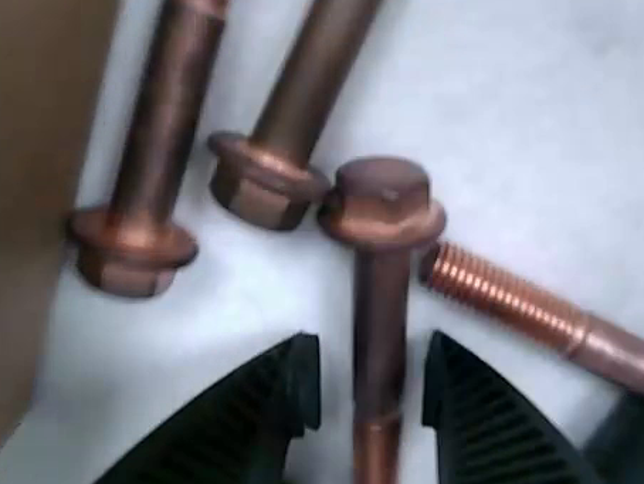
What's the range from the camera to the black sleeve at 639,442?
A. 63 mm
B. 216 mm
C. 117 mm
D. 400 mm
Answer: C
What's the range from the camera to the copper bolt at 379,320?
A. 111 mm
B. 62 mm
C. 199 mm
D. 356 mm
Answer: A
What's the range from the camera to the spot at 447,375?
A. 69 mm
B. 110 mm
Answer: B
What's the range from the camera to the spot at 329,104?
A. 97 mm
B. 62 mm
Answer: A
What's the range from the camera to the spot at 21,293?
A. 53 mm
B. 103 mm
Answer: B
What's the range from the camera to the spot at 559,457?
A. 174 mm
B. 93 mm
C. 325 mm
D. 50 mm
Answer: B
